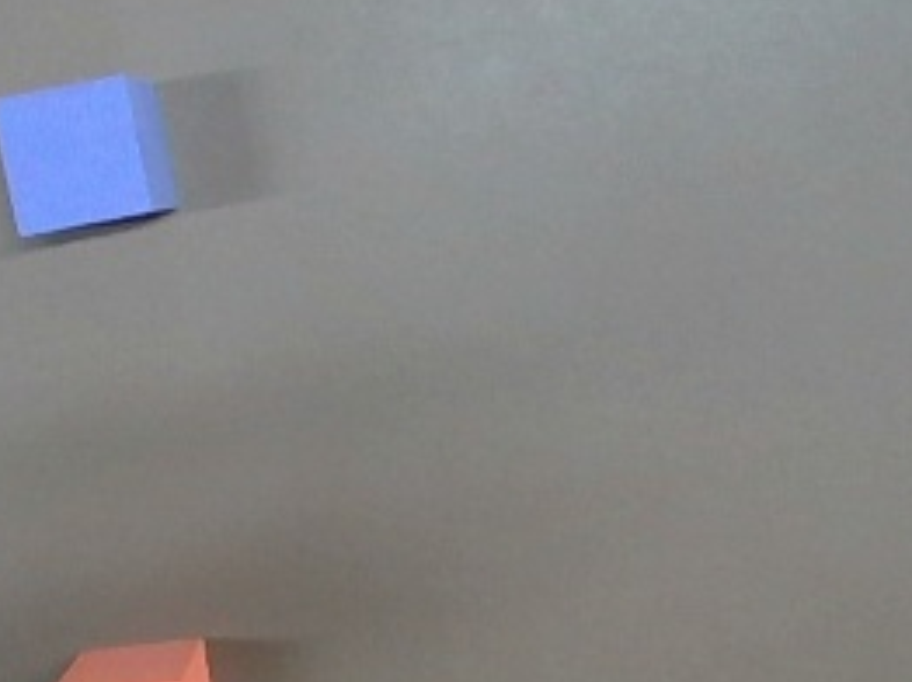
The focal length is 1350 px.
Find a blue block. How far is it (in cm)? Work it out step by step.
Position in the image: (85, 144)
Edges: (6, 170), (166, 138)
Span in pixels = sqrt((166 - 6)**2 + (170 - 138)**2) = 163 px
True span ~ 7.2 cm
Distance from the camera = focal length * true span / span in pixels = 1350 * 7.2 / 163 = 59.6 cm
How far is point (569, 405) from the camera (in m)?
0.65
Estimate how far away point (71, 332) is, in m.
0.65
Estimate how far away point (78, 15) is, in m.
0.63
